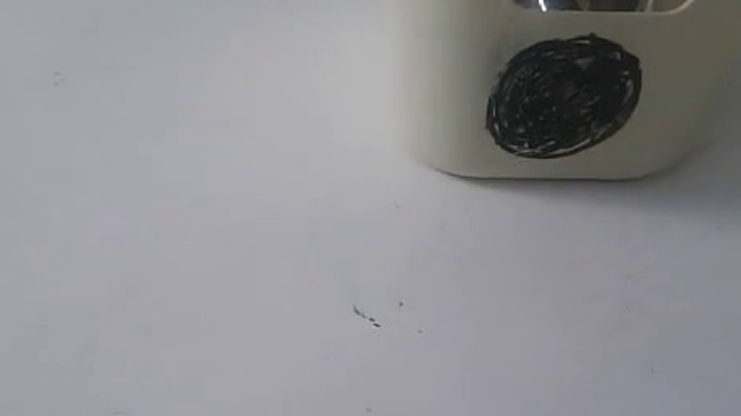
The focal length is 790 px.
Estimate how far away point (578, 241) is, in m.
0.363
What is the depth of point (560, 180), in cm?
40.0
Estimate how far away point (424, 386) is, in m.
0.295
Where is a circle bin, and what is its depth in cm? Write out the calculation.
Location: (711, 78)
Edge pixels: (405, 57), (730, 57)
Apparent size = 730 - 405 = 325 px
True size ~ 13.9 cm
Distance = focal length * true size / apparent size = 790 * 13.9 / 325 = 33.8 cm
